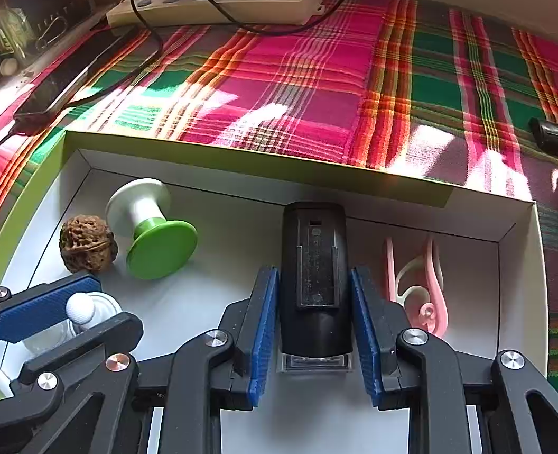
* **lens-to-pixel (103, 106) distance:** 22 cm
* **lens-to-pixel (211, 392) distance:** 7 cm
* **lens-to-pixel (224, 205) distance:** 16 cm
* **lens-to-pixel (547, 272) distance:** 12 cm
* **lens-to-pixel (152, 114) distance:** 20 cm
